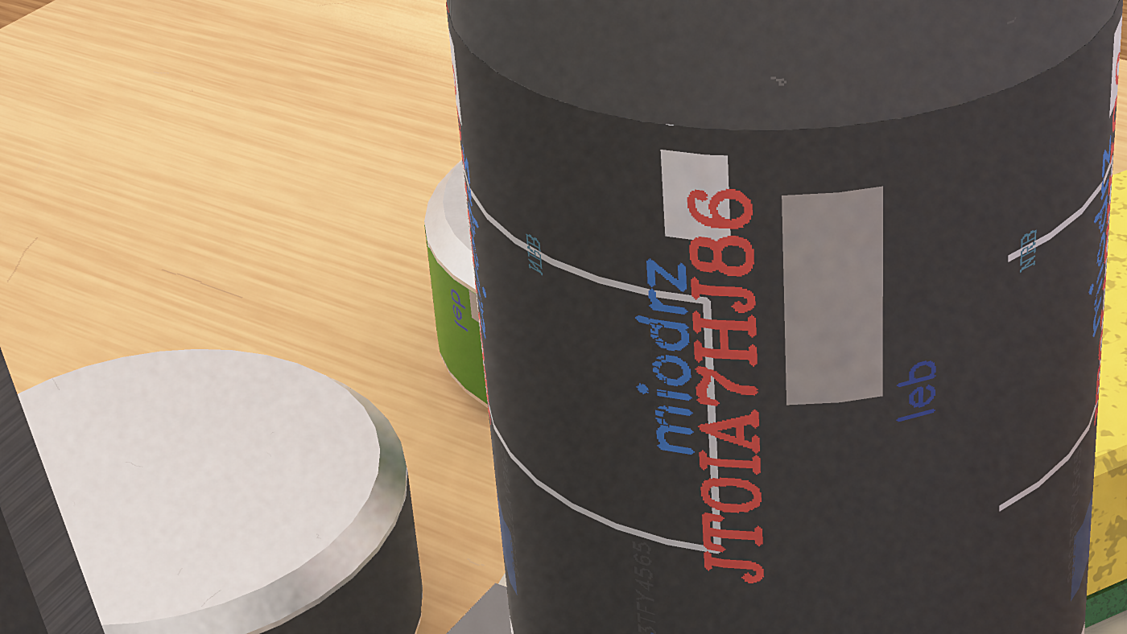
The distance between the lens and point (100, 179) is 22 in.
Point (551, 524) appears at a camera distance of 11 in.
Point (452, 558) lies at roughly 17 in from the camera.
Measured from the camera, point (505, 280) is 11 in away.
